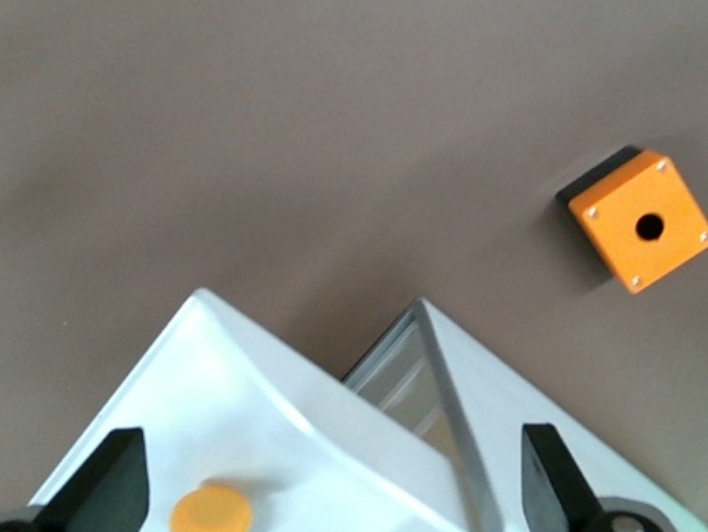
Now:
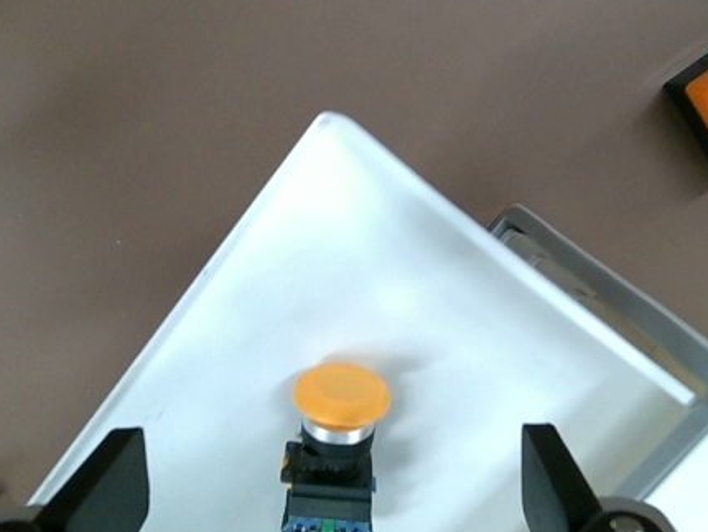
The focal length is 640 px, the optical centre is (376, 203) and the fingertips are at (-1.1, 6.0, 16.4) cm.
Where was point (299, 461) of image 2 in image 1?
out of view
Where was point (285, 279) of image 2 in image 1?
[169, 420]
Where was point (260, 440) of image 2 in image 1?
out of view
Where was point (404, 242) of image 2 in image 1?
[265, 395]
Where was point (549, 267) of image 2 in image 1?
[426, 376]
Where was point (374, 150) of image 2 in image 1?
[240, 322]
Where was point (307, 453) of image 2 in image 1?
out of view
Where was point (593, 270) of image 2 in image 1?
[449, 393]
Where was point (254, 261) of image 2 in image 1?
[141, 406]
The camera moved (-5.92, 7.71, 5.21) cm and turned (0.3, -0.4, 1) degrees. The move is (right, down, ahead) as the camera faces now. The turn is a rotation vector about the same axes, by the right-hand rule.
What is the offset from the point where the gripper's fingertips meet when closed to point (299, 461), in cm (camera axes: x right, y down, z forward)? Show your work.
Same point in image 1: out of view, so can't triangulate
Depth ≈ 25.2 cm
Right of the camera = (x - centre x) · depth / focal length = (299 - 376) · 25.2 / 640 = -3.0 cm
Down from the camera = (y - centre y) · depth / focal length = (461 - 203) · 25.2 / 640 = 10.2 cm
From the fingertips = (right, down, depth) - fingertips = (-3.0, 10.2, 25.2) - (-1.1, 6.0, 16.4) = (-1.9, 4.2, 8.8) cm
Would the fingertips close on that exact spot? no
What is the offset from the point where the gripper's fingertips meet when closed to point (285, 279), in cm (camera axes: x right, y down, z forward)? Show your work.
Same point in image 1: (169, 420)
Lens distortion: small
Without the rotation = (169, 420) rotated by (-0.3, 0.4, -1) degrees = (177, 427)
Shift in y = 427 - 279 = 148 px
Pixels from centre = 427 - 203 = 224 px
Depth = (focal length · move down - pixels from centre · move ahead) / shift = (640 · 7.71 - 224 · 5.21) / 148 = (4934.4 - 1167.04) / 148 = 3767.36 / 148 = 25.5 cm
Right of the camera = (x - centre x) · depth / focal length = (285 - 376) · 25.5 / 640 = -3.6 cm
Down from the camera = (y - centre y) · depth / focal length = (279 - 203) · 25.5 / 640 = 3.0 cm
From the fingertips = (right, down, depth) - fingertips = (-3.6, 3.0, 25.5) - (-1.1, 6.0, 16.4) = (-2.5, -3.0, 9.1) cm
Would the fingertips close on that exact spot? no
